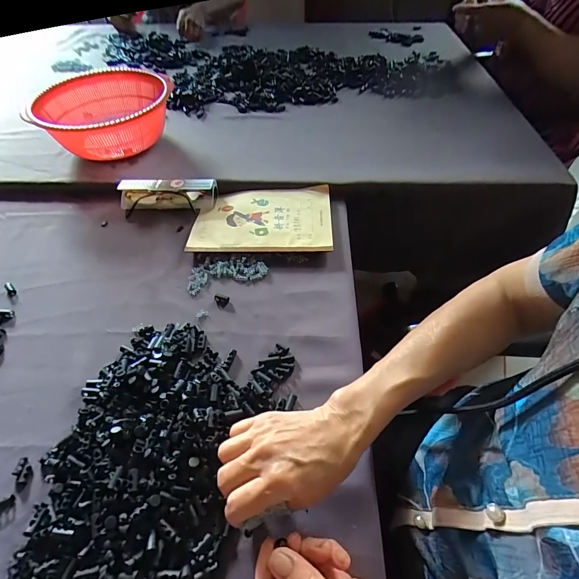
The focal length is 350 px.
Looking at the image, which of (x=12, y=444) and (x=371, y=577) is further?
(x=12, y=444)

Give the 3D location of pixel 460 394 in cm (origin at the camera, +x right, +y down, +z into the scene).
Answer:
(19.9, 12.2, 40.9)

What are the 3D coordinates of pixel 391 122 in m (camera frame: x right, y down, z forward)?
(0.234, -0.381, 0.803)

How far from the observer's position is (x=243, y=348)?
0.413 metres

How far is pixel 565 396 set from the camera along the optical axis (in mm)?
215

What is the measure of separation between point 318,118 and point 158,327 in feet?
1.913

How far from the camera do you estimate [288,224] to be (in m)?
0.529

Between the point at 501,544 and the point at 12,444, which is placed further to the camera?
the point at 12,444

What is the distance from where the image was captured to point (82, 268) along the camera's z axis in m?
0.497

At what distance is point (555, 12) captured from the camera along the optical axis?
775 millimetres

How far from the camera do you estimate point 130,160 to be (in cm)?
63.7

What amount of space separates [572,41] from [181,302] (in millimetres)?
967

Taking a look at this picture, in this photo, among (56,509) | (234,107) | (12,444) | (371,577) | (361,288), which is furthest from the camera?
(361,288)

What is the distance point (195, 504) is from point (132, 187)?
47.0 cm

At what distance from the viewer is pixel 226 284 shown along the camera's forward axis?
0.475 metres

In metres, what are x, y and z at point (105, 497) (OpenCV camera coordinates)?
(-0.160, 0.181, 0.306)

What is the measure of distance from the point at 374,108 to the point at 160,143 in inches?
18.30

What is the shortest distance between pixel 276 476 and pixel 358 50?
1032mm

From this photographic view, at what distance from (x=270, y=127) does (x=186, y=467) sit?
0.662 metres

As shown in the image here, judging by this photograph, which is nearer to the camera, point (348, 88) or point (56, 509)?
point (56, 509)

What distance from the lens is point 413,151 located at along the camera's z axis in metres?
0.871

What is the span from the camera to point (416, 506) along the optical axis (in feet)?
1.106

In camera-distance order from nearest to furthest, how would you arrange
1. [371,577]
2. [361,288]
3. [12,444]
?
1. [371,577]
2. [12,444]
3. [361,288]
